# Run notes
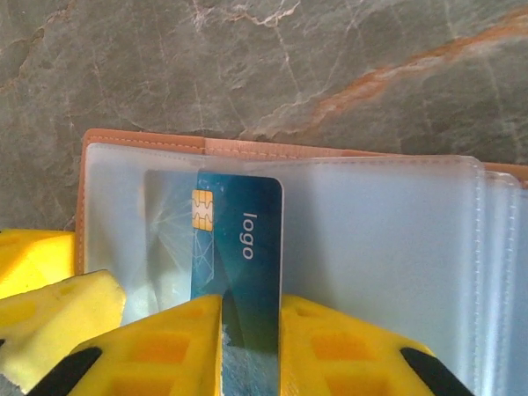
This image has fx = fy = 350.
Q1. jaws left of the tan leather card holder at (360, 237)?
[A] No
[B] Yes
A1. [B] Yes

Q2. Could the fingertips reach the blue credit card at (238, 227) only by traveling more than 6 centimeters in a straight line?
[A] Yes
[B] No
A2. [B] No

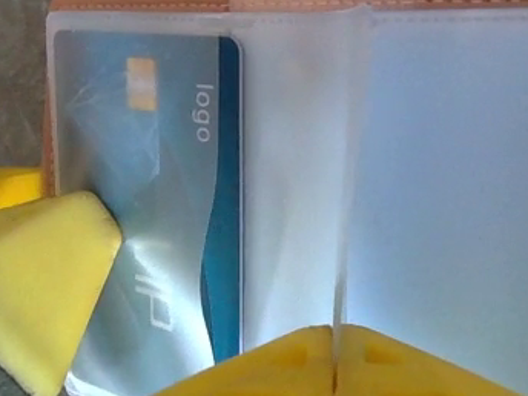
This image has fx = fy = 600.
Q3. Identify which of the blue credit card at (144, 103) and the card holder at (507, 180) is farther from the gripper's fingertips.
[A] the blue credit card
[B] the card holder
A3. [A] the blue credit card

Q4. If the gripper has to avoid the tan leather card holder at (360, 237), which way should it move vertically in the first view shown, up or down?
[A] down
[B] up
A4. [A] down

